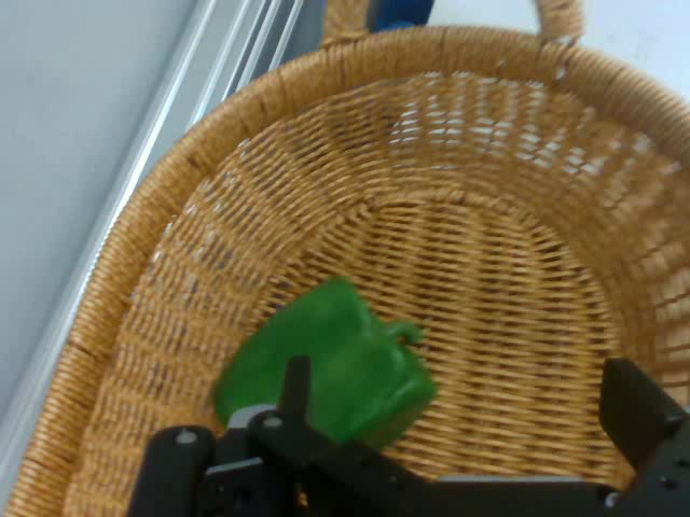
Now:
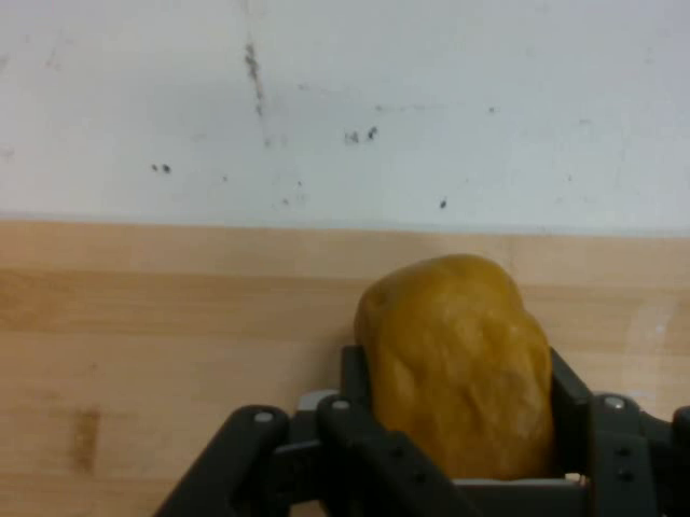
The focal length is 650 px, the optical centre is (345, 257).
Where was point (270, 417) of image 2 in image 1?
on the gripper
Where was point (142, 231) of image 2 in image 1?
out of view
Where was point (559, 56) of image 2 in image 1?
out of view
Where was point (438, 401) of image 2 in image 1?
out of view
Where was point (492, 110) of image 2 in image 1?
out of view
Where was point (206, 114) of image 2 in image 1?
out of view
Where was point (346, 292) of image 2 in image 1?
out of view
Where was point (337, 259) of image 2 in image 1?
out of view
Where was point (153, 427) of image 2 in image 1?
out of view
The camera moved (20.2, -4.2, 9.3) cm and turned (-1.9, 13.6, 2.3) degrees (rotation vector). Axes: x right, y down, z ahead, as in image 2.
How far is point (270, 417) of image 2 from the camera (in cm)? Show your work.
In image 1: it moves with the camera, so can't triangulate
Estimated depth ≈ 13.2 cm
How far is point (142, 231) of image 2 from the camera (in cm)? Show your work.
In image 1: out of view, so can't triangulate
Estimated depth ≈ 24.8 cm
